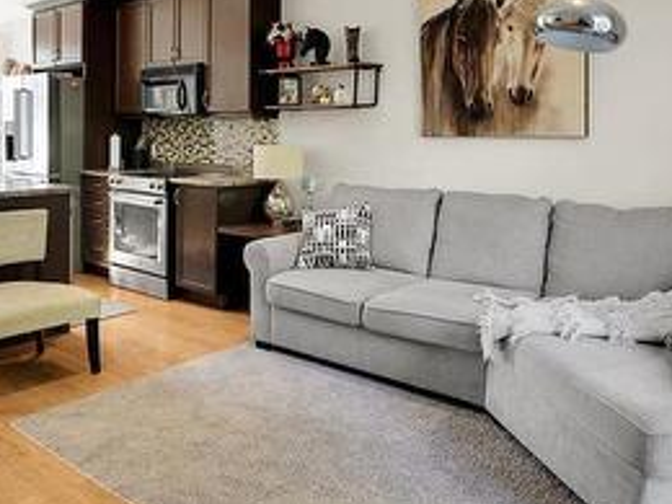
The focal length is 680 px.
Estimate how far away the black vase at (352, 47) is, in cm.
446.1
